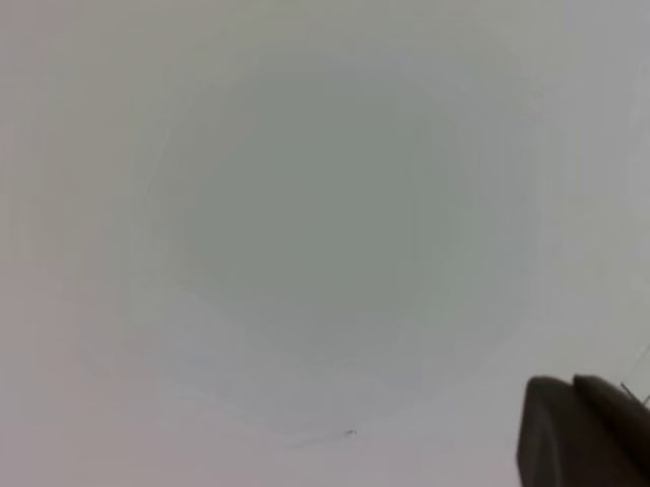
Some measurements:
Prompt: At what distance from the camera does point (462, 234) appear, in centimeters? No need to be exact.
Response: It's 47 cm away.

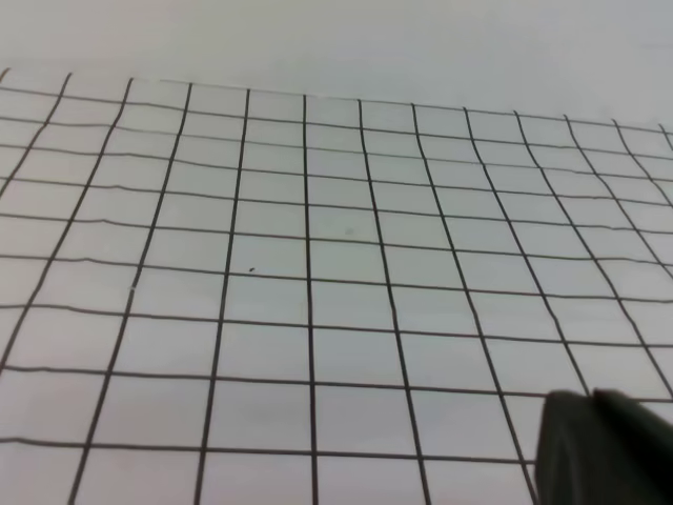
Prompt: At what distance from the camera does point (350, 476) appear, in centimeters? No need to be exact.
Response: It's 27 cm away.

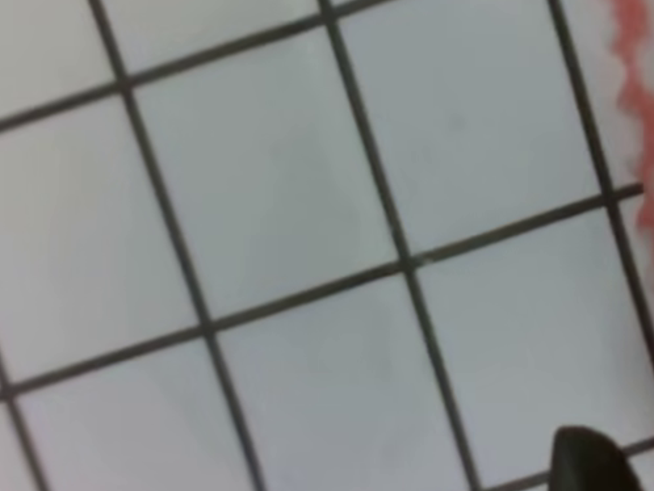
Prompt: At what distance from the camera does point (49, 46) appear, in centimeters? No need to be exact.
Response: It's 15 cm away.

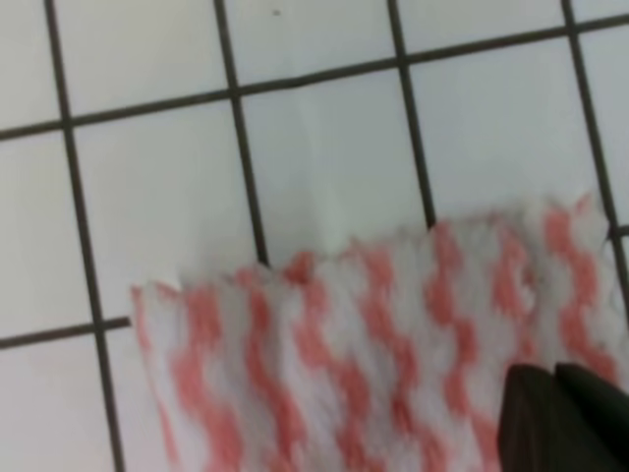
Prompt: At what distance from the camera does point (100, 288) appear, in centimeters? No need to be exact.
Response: It's 14 cm away.

